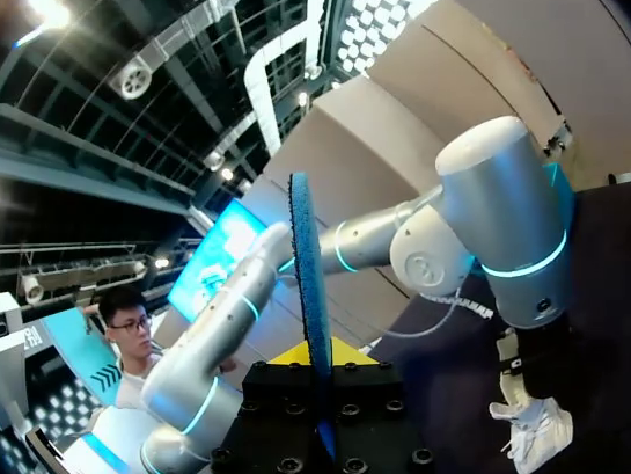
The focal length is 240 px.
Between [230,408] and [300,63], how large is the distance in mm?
7578

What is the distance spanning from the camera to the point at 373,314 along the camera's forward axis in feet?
6.73

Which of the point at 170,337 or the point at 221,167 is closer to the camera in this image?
the point at 170,337

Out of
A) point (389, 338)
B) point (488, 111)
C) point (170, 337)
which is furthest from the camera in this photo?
point (170, 337)

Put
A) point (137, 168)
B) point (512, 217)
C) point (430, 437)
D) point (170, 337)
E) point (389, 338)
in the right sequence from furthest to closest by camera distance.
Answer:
point (137, 168) > point (170, 337) > point (389, 338) > point (430, 437) > point (512, 217)

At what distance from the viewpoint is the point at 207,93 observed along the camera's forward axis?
4.89m

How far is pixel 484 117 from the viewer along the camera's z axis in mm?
1648

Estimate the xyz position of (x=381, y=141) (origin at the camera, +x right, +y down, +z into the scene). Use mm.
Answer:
(487, -716, 1687)

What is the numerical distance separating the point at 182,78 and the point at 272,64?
258.4cm

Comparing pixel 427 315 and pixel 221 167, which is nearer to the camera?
pixel 427 315

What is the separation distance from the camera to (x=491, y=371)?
0.38 meters

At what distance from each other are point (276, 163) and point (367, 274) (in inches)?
46.57

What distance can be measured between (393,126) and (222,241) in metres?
1.60

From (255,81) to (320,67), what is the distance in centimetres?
219.5

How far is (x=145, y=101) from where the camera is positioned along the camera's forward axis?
376.0 centimetres

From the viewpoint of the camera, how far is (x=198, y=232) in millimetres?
7251

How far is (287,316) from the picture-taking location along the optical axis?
213.0cm

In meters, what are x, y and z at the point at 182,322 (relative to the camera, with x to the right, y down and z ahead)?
(-1.347, 0.839, 2.081)

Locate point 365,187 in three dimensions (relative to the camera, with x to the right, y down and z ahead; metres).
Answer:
(0.371, -0.376, 1.780)

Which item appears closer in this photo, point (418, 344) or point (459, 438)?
point (459, 438)

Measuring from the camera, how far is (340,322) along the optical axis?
6.725ft

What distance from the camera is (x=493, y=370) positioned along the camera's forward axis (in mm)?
372

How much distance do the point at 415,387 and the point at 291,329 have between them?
1718mm
